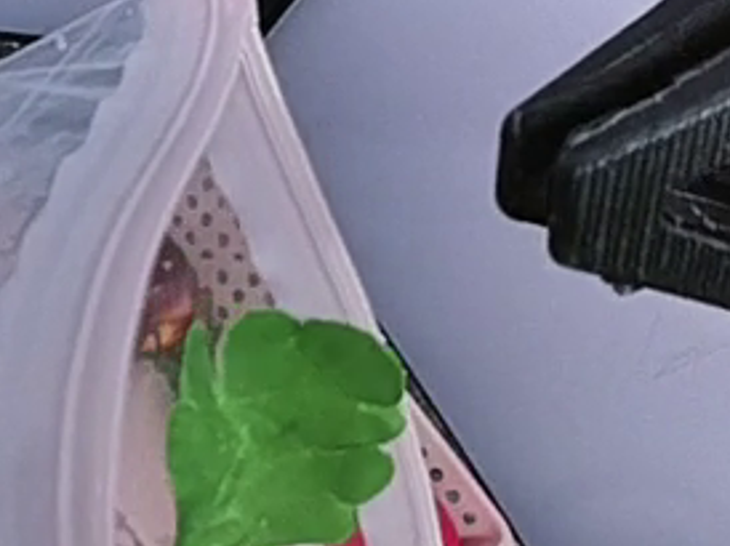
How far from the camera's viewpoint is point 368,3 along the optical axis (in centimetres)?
76.4

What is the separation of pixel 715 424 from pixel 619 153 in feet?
1.90

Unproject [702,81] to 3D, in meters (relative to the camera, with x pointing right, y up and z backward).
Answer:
(0.044, 0.025, -0.112)

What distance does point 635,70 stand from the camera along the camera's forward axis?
121 mm

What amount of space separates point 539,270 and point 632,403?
4.86 inches

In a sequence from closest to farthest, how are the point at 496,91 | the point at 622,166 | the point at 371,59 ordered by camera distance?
the point at 622,166 < the point at 496,91 < the point at 371,59

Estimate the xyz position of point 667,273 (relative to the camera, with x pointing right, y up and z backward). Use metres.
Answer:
(0.040, 0.000, -0.118)

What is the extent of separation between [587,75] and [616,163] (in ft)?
0.06

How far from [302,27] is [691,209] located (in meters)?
0.72

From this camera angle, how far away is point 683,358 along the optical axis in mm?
640

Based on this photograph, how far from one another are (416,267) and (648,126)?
0.65m

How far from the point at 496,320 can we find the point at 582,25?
23.7 cm

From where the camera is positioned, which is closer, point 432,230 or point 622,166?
point 622,166

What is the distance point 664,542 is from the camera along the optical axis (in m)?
0.65

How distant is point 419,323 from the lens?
2.485 ft

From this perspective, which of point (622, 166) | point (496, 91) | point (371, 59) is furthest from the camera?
point (371, 59)

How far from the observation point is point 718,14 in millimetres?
124

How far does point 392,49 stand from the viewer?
75.5 centimetres

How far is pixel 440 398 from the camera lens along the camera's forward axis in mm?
749

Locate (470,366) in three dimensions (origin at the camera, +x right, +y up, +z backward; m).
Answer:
(0.086, -0.074, -0.735)

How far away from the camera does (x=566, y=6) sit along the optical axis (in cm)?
67.2
